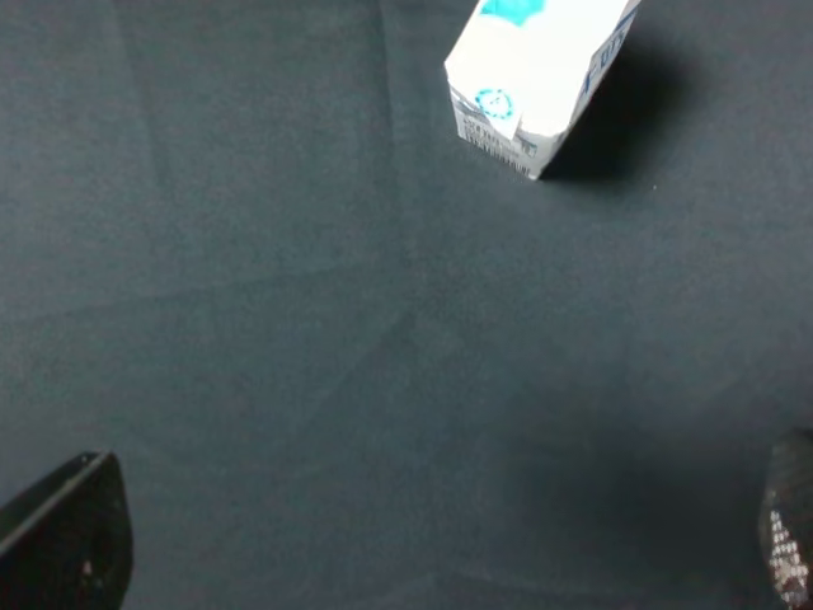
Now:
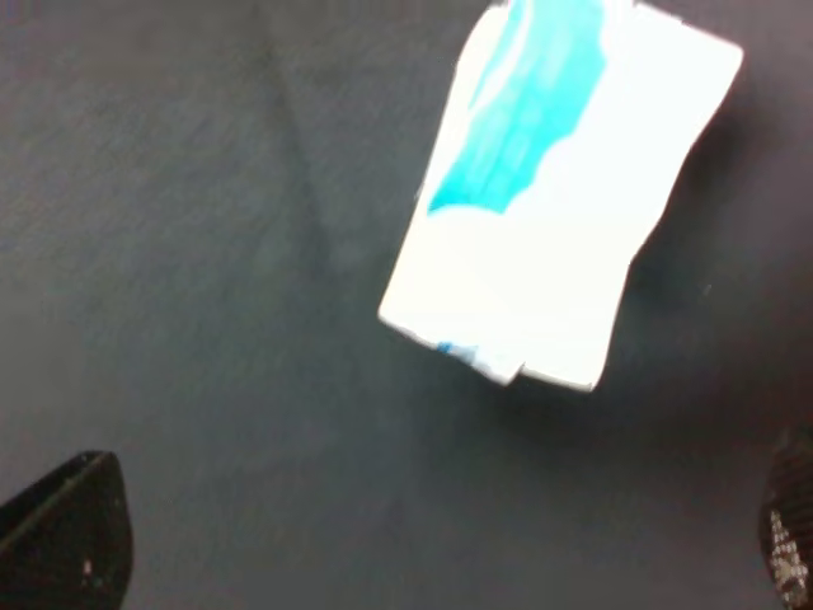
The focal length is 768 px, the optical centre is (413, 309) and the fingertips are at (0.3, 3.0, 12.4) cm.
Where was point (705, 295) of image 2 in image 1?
[652, 190]
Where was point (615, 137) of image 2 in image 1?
out of view
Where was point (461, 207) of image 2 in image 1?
[497, 18]
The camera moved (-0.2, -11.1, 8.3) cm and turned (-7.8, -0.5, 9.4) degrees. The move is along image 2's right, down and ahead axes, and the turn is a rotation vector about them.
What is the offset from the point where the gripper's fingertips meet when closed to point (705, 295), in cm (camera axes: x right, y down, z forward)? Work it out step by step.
Same point in image 1: (652, 190)
Lens distortion: small
Corrected for the turn = (652, 190) rotated by (7.8, 0.5, -9.4) degrees = (636, 40)
Disparity in y = 40 - 295 = -255 px
Pixels from centre = 40 - 309 = -269 px
Depth = (focal length * move down - pixels from centre * move ahead) / disparity = (768 * (-11.1) - (-269) * 8.3) / (-255) = (-8524.8 - (-2232.7)) / (-255) = -6292.1 / (-255) = 24.7 cm
Right of the camera = (x - centre x) * depth / focal length = (705 - 413) * 24.7 / 768 = 9.4 cm
Down from the camera = (y - centre y) * depth / focal length = (295 - 309) * 24.7 / 768 = -0.5 cm
Offset = (right, down, depth) - fingertips = (9.4, -0.5, 24.7) - (0.3, 3.0, 12.4) = (9.1, -3.5, 12.3) cm
Between the fingers? no
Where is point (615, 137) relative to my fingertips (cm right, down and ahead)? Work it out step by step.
Same point in image 1: out of view, so can't triangulate
Depth ≈ 14.4 cm
Right of the camera = (x - centre x) * depth / focal length = (615 - 413) * 14.4 / 768 = 3.8 cm
Down from the camera = (y - centre y) * depth / focal length = (137 - 309) * 14.4 / 768 = -3.2 cm
Offset = (right, down, depth) - fingertips = (3.8, -3.2, 14.4) - (0.3, 3.0, 12.4) = (3.5, -6.2, 2.0) cm
Between the fingers? no
